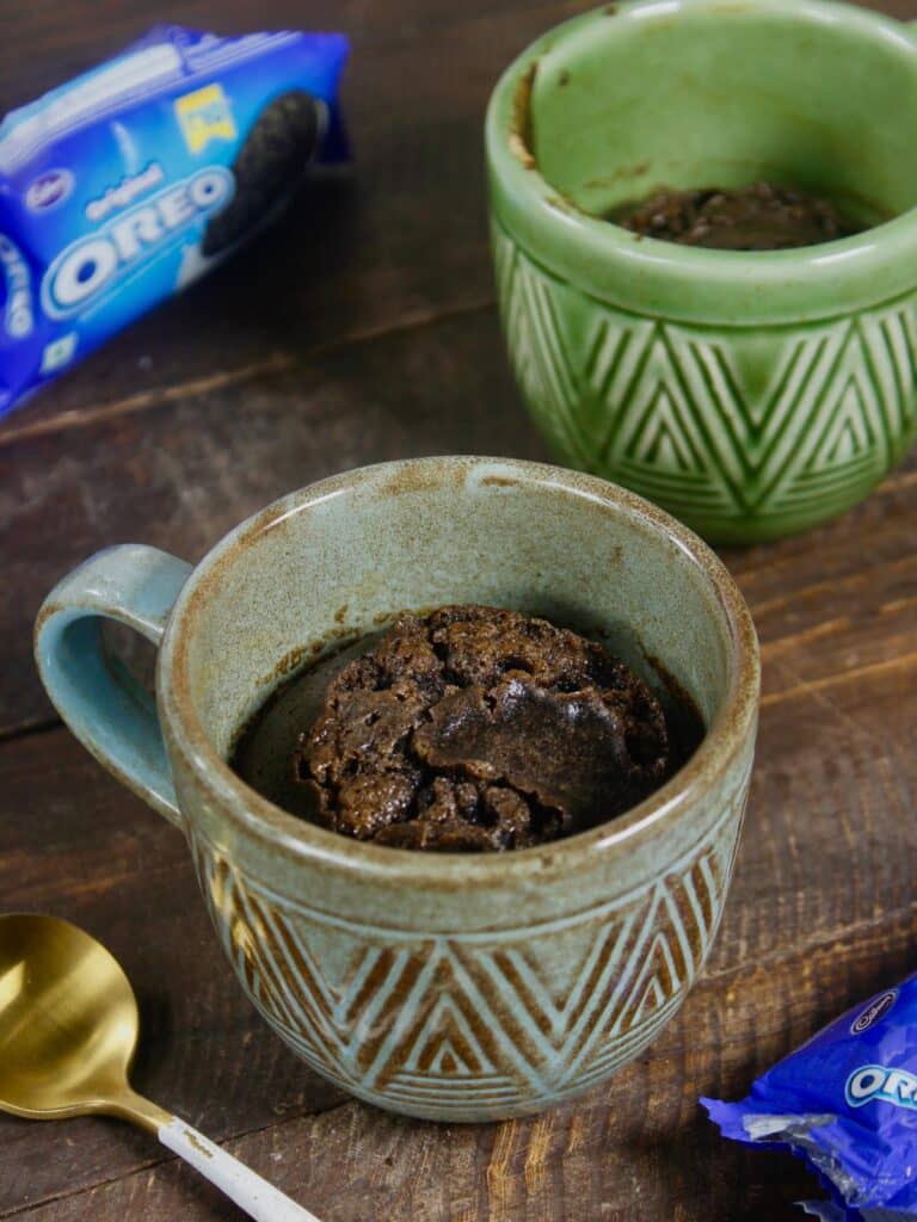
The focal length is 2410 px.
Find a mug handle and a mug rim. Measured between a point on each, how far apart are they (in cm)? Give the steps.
Mug handle: pixel (104, 676), depth ≈ 43.1 cm
Mug rim: pixel (460, 865), depth ≈ 34.9 cm
Offset in the image plane ≈ 6.8 cm
Depth offset = 43.1 - 34.9 = 8.2 cm
Total distance = √(offset in the image plane² + depth offset²) = √(6.8² + 8.2²) = 10.7 cm
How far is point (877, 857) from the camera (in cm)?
45.8
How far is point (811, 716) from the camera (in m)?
0.487
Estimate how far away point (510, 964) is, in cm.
35.9
